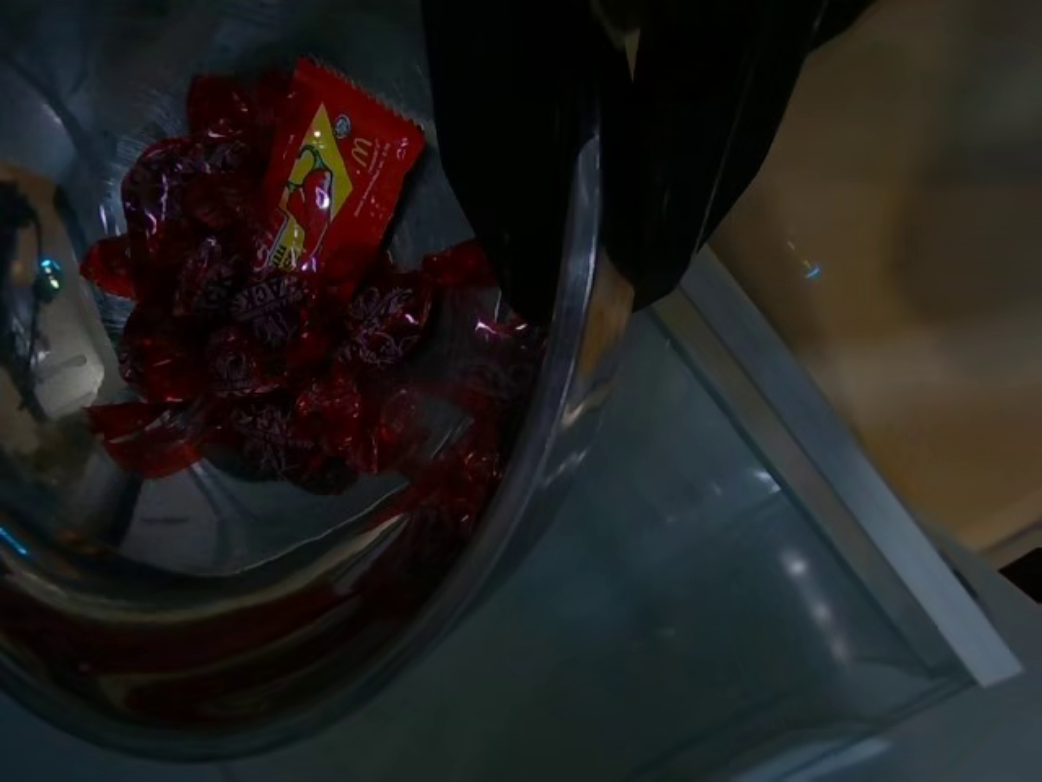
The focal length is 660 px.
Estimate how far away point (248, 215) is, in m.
0.14
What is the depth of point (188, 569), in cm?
15.1
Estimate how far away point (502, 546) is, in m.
0.08
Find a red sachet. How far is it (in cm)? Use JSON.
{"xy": [345, 153], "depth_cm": 13.8}
